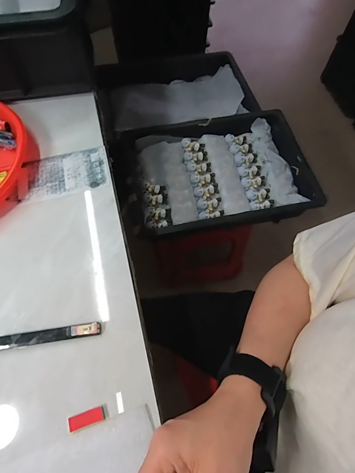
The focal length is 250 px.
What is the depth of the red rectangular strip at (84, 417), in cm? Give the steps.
Edge pixels: (68, 426), (104, 411)
Physical size ≈ 4.0 cm
Apparent size = √((104 − 68)² + (426 − 411)²) = 39 px
Distance = focal length × physical size / apparent size = 250 × 4.0 / 39 = 25.6 cm
